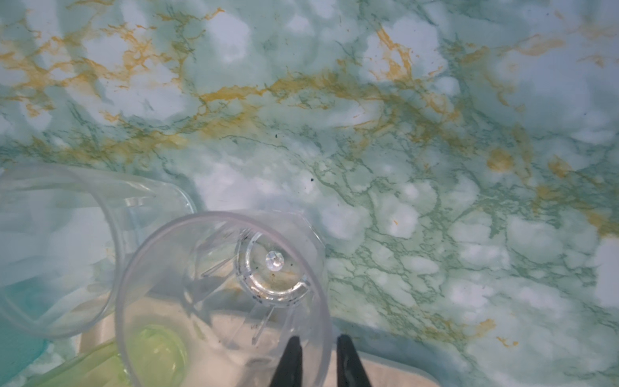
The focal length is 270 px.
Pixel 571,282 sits one hundred sixty-three millimetres from the camera.
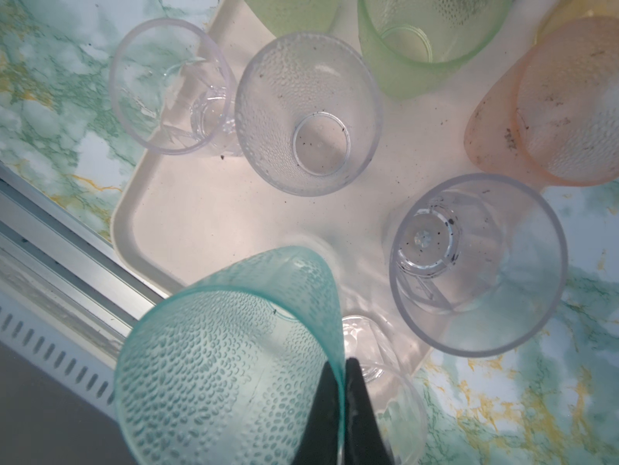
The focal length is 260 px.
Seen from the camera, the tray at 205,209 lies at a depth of two hundred twenty-four millimetres.
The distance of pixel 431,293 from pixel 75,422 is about three hundred thirty-six millimetres.
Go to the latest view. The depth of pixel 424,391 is two hundred twenty-three millimetres.
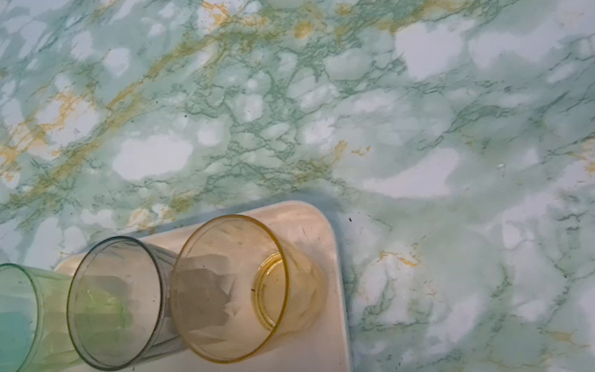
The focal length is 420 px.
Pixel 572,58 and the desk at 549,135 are forty-eight millimetres apart.
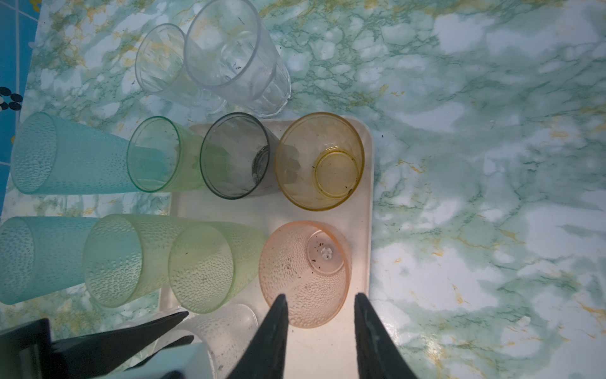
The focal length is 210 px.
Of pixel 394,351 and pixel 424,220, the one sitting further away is pixel 424,220.
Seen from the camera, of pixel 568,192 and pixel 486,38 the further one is pixel 486,38.
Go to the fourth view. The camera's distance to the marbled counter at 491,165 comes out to two hundred four millimetres.
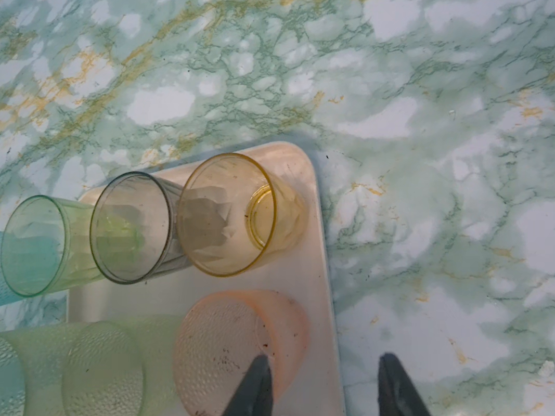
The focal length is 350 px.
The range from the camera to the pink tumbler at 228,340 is two hundred twenty-one millimetres.
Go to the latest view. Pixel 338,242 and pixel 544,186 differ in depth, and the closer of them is pixel 544,186.
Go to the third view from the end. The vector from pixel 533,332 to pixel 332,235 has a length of one hundred thirty-two millimetres.
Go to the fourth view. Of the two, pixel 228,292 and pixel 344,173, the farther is pixel 344,173.
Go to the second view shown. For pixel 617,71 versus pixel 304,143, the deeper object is pixel 304,143.
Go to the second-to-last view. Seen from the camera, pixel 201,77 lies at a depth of two hundred eleven millimetres.
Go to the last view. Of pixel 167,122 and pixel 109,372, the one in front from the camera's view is pixel 109,372.
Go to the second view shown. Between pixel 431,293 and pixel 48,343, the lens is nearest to pixel 431,293.
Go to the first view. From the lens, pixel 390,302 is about one hundred seventy-nine millimetres away.
